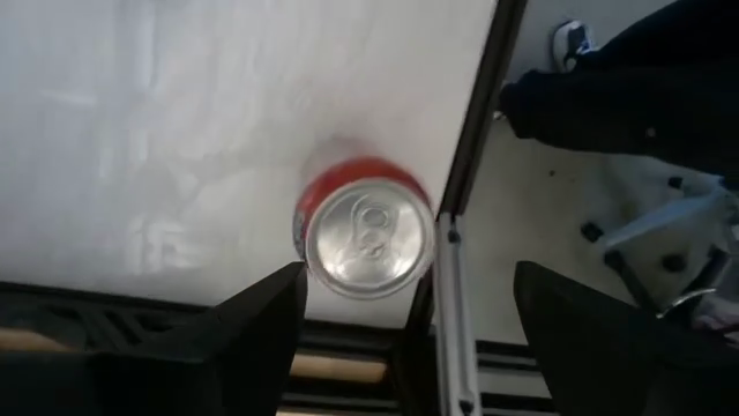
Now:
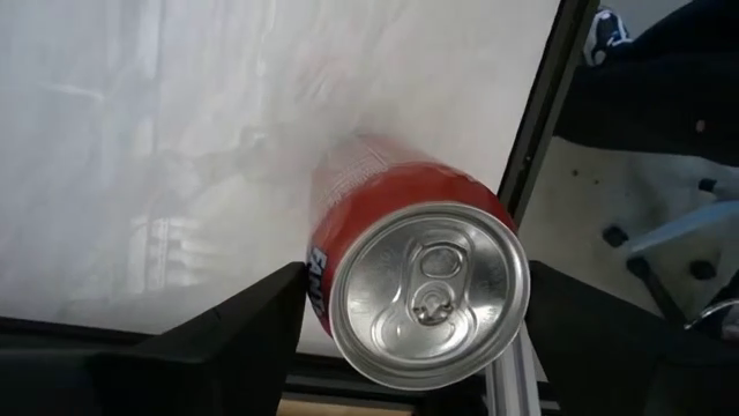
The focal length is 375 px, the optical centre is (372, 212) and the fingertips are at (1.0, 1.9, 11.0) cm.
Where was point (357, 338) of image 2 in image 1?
[327, 272]
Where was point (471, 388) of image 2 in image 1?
[428, 343]
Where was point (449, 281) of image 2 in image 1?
[381, 229]
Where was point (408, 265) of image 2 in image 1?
[355, 219]
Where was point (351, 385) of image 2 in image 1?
[334, 339]
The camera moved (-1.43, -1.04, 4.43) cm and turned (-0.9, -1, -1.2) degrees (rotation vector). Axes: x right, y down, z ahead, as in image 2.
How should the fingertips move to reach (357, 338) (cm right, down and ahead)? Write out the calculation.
In image 1: (327, 272)
Lens distortion: small
Without the rotation = (327, 272) rotated by (0.9, 1, 1.2) degrees = (333, 265)
Shift in y = 265 - 338 = -73 px
Pixels from centre = 265 - 212 = 53 px
Depth = (focal length * move down - pixels from centre * move ahead) / shift = (375 * (-1.04) - 53 * 4.43) / (-73) = (-390 - 234.79) / (-73) = -624.79 / (-73) = 8.6 cm
Right of the camera = (x - centre x) * depth / focal length = (357 - 372) * 8.6 / 375 = -0.3 cm
Down from the camera = (y - centre y) * depth / focal length = (338 - 212) * 8.6 / 375 = 2.9 cm
Offset = (right, down, depth) - fingertips = (-0.3, 2.9, 8.6) - (1.0, 1.9, 11.0) = (-1.3, 1.0, -2.4) cm
Between the fingers? maybe
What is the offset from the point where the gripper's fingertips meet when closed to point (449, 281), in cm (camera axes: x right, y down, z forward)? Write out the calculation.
In image 1: (381, 229)
Lens distortion: small
Without the rotation = (381, 229) rotated by (0.9, 1, 1.2) degrees = (387, 223)
Shift in x = 387 - 449 = -62 px
Pixels from centre = 387 - 372 = 15 px
Depth = (focal length * move right - pixels from centre * move ahead) / shift = (375 * (-1.43) - 15 * 4.43) / (-62) = (-536.25 - 66.45) / (-62) = -602.7 / (-62) = 9.7 cm
Right of the camera = (x - centre x) * depth / focal length = (449 - 372) * 9.7 / 375 = 2.0 cm
Down from the camera = (y - centre y) * depth / focal length = (281 - 212) * 9.7 / 375 = 1.8 cm
Offset = (right, down, depth) - fingertips = (2.0, 1.8, 9.7) - (1.0, 1.9, 11.0) = (1.0, -0.1, -1.3) cm
Between the fingers? yes
